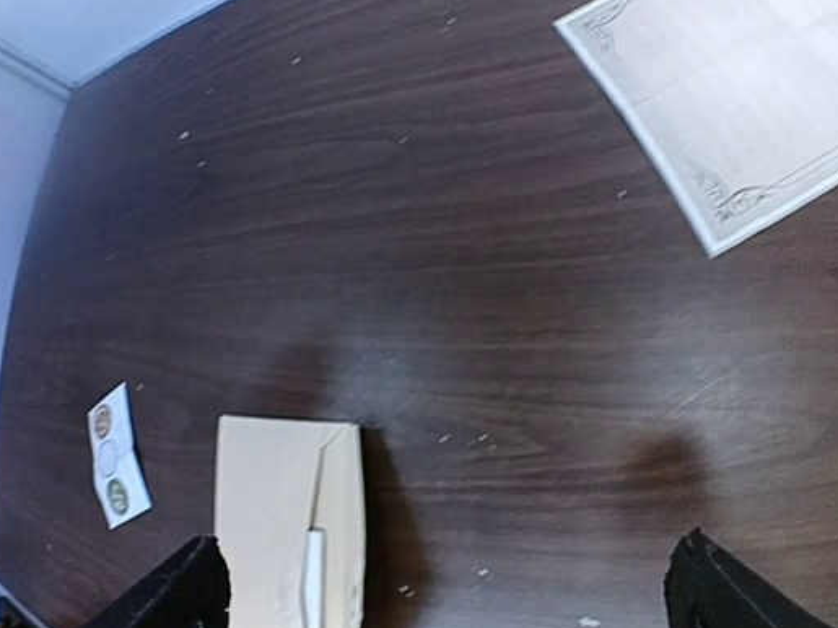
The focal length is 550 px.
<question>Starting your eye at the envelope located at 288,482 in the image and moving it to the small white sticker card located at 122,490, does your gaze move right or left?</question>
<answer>left</answer>
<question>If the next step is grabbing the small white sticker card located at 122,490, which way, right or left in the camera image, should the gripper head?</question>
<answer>left</answer>
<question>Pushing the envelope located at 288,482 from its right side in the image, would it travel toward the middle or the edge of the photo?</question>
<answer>the edge</answer>
